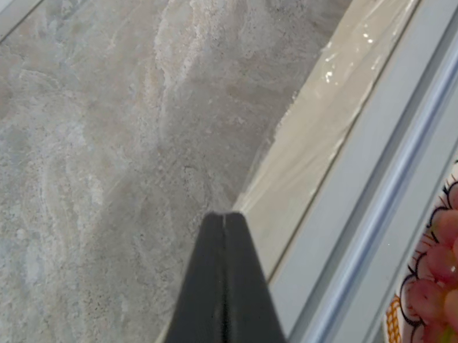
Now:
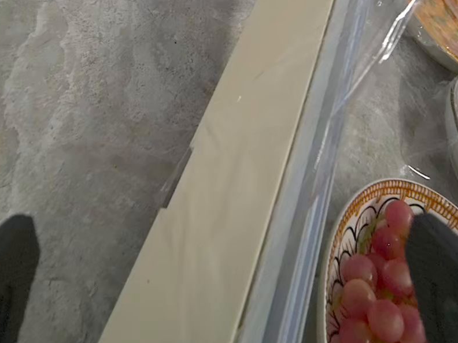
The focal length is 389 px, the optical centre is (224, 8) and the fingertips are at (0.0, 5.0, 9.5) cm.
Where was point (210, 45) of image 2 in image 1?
out of view
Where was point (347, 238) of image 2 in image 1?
out of view
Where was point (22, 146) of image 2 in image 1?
[167, 80]
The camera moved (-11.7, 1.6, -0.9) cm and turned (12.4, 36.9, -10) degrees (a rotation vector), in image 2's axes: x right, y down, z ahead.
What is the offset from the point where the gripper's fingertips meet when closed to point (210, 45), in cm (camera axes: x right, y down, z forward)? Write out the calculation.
Match in image 1: out of view, so can't triangulate
Estimated depth: about 31.2 cm
Right of the camera: about -1.1 cm
Down from the camera: about 2.8 cm
From the fingertips = (right, down, depth) - fingertips = (-1.1, 2.8, 31.2) - (0.0, 5.0, 9.5) = (-1.1, -2.2, 21.7) cm
If I closed now, would that point be between the fingertips? no
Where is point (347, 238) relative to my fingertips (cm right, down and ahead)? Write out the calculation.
Match in image 1: out of view, so can't triangulate
Estimated depth: about 24.5 cm
Right of the camera: about 7.8 cm
Down from the camera: about 13.6 cm
From the fingertips = (right, down, depth) - fingertips = (7.8, 13.6, 24.5) - (0.0, 5.0, 9.5) = (7.8, 8.6, 15.0) cm
If I closed now, would that point be between the fingertips? no
